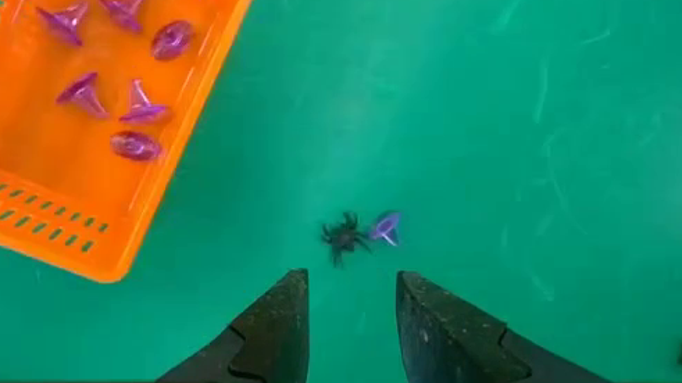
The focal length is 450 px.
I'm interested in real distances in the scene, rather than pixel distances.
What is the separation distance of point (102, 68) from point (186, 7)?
2.07 inches

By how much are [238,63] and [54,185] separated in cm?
11.3

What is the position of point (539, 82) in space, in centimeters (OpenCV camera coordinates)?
(12.5, -6.9, 29.5)

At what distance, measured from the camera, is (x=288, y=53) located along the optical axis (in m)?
0.249

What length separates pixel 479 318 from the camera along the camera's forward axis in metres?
0.080

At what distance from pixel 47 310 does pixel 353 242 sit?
17.3 centimetres

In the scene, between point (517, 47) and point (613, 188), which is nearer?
point (517, 47)

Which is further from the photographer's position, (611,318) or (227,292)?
(611,318)

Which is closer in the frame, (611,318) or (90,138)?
(90,138)

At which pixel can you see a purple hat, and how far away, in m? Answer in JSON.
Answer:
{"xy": [388, 228], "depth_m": 0.275}

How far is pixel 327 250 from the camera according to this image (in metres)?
0.267

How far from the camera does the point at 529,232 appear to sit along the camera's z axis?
30.5cm

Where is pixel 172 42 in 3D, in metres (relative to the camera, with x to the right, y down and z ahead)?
(-0.084, -0.075, 0.223)

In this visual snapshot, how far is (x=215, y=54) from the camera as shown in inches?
7.23

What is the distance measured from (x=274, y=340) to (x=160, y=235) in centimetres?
19.3

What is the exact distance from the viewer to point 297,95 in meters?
0.253

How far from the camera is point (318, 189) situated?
0.262 metres

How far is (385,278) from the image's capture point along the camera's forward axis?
11.00 inches
